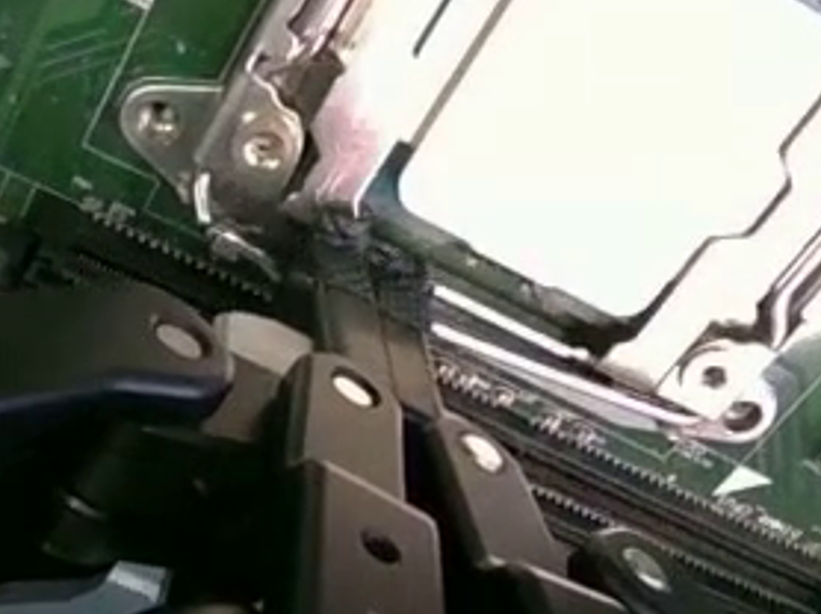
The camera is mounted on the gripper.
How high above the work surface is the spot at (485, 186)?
0.000 metres
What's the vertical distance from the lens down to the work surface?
0.134 metres
